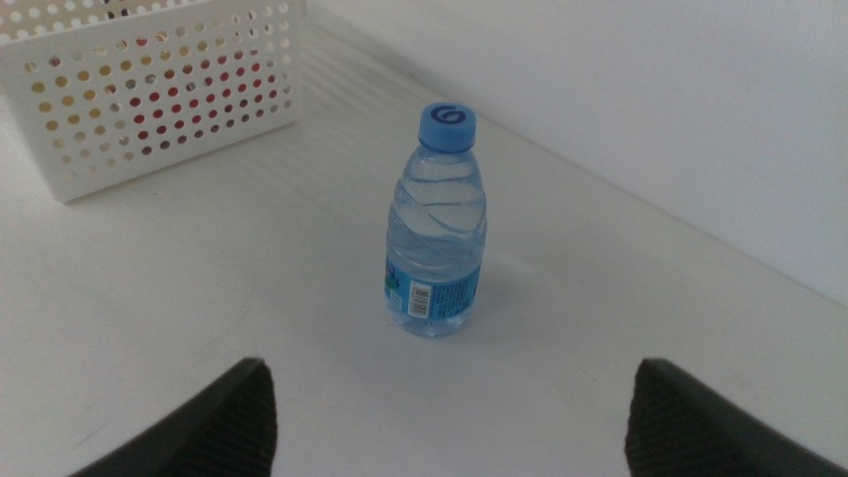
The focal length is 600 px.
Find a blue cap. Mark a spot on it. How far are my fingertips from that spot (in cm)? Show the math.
Where the fingertips would meet: pixel (457, 397), depth ≈ 11.9 cm
Blue cap: pixel (448, 119), depth ≈ 33.3 cm
Ahead = object depth - fingertip depth = 33.3 - 11.9 = 21.4 cm
Right of the fingertips ≈ 0.7 cm
Down from the fingertips ≈ -9.7 cm
Straight-line distance = √(ahead² + right² + down²) = √(21.4² + 0.7² + (-9.7)²) = 23.5 cm
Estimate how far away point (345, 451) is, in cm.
35.6
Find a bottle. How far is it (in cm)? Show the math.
Position in the image: (437, 211)
Edge pixels: (388, 214), (485, 224)
Size in pixels = √((485 - 388)² + (224 - 214)²) = 98 px
Actual size ≈ 6.0 cm
Depth = focal length × actual size / size in pixels = 600 × 6.0 / 98 = 36.7 cm
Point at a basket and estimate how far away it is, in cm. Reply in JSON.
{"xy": [146, 81], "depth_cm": 46.3}
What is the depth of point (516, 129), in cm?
63.8
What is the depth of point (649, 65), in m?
0.512
